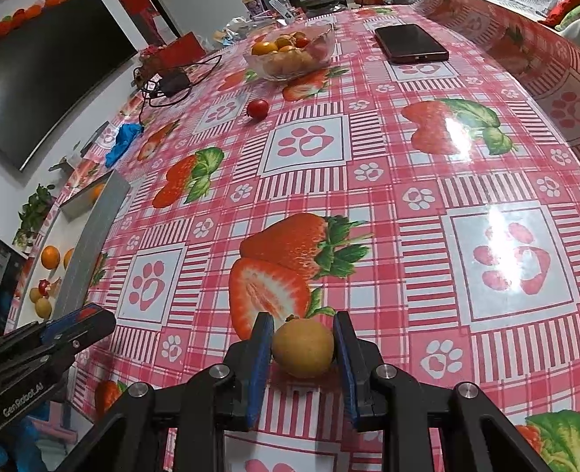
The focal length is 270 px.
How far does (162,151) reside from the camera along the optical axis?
32.5 cm

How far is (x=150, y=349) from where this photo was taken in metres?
0.158

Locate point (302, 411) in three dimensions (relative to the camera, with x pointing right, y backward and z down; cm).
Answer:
(0.5, -10.6, 8.0)

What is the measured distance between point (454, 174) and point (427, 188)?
0.023 meters

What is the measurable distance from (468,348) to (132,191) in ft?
1.207

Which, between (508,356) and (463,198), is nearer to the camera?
(508,356)

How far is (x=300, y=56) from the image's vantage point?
0.889ft

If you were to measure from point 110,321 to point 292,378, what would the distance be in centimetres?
13.2

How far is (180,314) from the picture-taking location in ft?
0.541

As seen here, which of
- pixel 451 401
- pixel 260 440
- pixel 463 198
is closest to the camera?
pixel 451 401

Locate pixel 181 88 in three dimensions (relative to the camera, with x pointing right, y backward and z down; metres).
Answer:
(-0.243, -0.503, -0.326)

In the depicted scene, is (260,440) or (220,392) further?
(260,440)

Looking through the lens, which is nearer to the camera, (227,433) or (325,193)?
(227,433)

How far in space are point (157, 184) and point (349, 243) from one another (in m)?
0.232

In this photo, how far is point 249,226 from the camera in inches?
7.23

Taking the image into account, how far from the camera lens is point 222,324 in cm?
14.9

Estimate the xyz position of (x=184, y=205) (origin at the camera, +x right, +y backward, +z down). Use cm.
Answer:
(-9.6, -23.1, -2.8)

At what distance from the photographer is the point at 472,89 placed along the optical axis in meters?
0.186

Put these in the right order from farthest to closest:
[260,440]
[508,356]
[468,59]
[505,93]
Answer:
[468,59]
[505,93]
[260,440]
[508,356]

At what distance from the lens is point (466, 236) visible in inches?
4.86

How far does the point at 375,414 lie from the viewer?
0.060 metres

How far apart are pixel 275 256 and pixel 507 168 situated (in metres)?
0.165

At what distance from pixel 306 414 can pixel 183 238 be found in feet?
0.519
